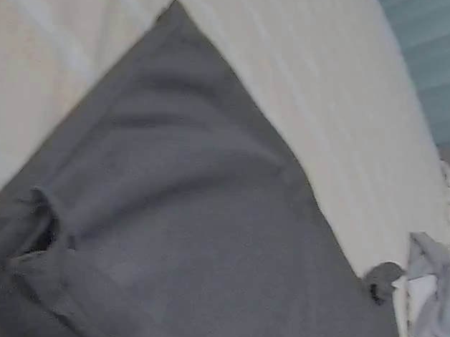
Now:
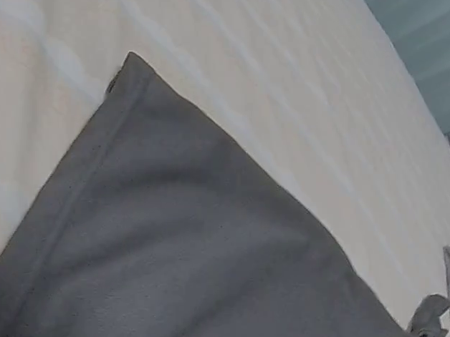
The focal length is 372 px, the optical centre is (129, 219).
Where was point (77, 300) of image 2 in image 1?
[123, 143]
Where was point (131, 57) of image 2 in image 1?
[174, 1]
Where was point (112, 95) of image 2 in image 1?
[158, 24]
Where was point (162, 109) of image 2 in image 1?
[190, 41]
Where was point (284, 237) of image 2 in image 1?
[264, 156]
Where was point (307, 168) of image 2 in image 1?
[291, 118]
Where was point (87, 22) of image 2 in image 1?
out of view
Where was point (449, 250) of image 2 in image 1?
[415, 236]
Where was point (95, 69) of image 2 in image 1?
[148, 6]
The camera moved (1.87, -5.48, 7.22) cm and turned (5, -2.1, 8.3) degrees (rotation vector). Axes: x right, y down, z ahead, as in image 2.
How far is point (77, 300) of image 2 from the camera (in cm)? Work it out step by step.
Same point in image 1: (123, 143)
Lens distortion: small
With the camera's turn undone = (123, 143) rotated by (-5, 2.1, -8.3) degrees = (128, 177)
Parallax in y = 177 - 300 = -123 px
Pixels from centre = 177 - 219 = -42 px
Depth = (focal length * move down - pixels from centre * move ahead) / parallax = (372 * (-5.48) - (-42) * 7.22) / (-123) = (-2038.56 - (-303.24)) / (-123) = -1735.32 / (-123) = 14.1 cm
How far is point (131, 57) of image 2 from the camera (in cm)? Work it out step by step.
Same point in image 1: (174, 1)
Lens distortion: too large to triangulate
Depth by eye ~ 18.5 cm
